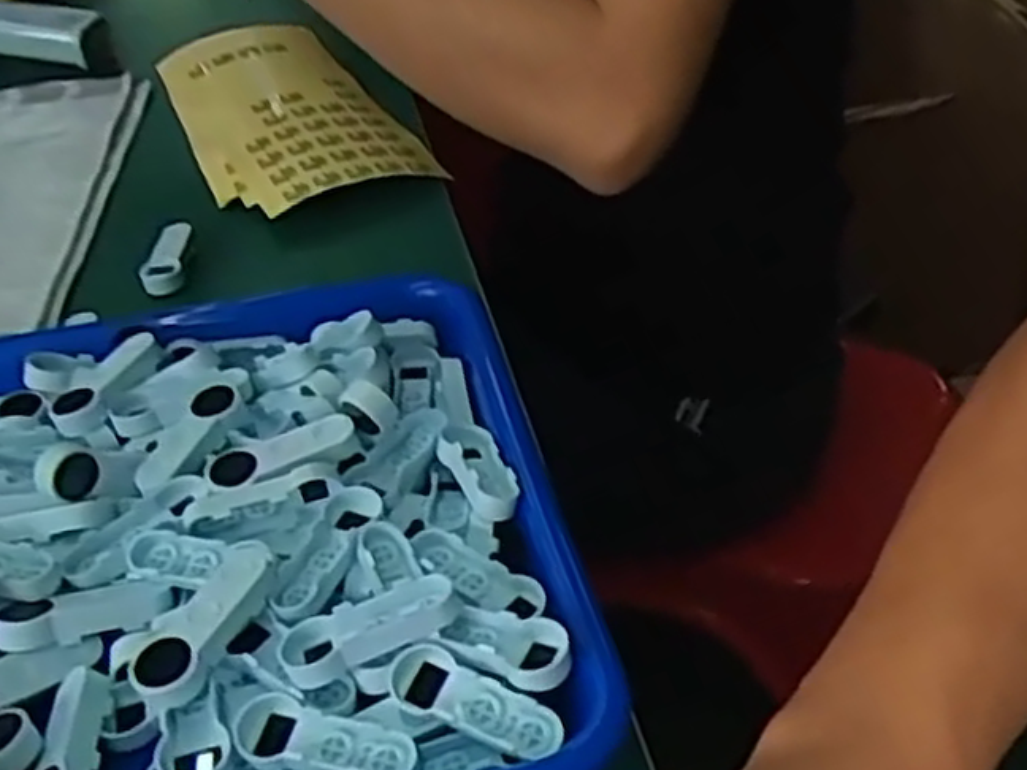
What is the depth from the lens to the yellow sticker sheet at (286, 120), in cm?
61.6
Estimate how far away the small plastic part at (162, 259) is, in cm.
51.2
